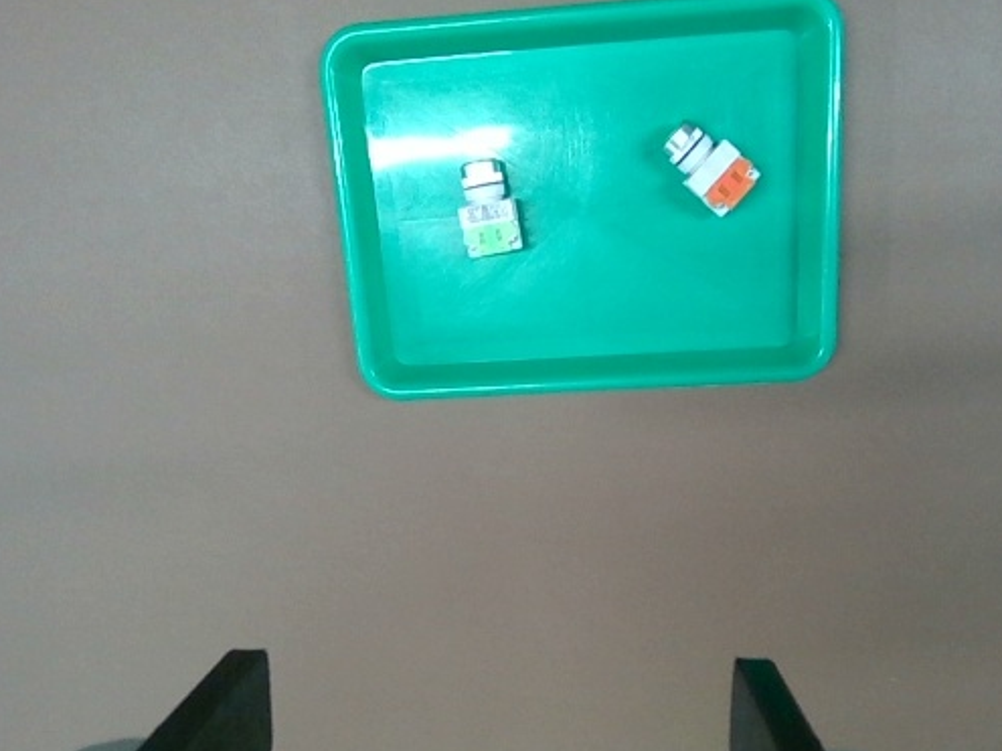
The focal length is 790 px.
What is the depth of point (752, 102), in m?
0.524
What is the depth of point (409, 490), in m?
0.614
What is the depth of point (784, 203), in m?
0.541
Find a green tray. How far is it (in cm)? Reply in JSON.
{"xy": [636, 288], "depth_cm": 56.3}
